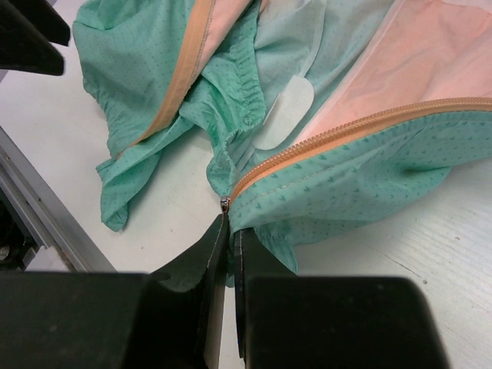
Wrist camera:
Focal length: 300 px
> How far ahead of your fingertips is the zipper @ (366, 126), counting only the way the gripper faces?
17 mm.
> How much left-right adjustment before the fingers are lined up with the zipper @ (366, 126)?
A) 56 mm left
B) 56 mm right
B
